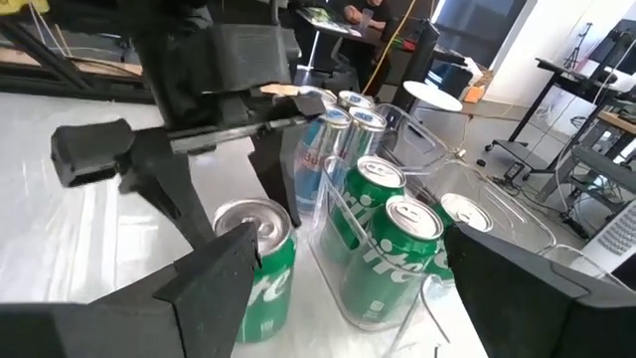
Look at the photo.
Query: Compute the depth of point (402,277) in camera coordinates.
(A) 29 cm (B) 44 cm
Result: A
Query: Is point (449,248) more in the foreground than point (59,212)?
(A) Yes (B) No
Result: A
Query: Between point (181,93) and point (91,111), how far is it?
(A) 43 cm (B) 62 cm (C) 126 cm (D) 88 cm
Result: A
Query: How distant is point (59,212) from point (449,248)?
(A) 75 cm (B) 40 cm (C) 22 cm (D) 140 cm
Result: B
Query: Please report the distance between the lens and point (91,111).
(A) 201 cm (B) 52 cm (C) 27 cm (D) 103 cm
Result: B
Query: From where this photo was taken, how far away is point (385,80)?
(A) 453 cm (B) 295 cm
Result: B
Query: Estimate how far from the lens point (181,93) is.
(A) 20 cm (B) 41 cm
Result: A
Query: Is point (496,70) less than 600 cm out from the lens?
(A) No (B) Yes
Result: B
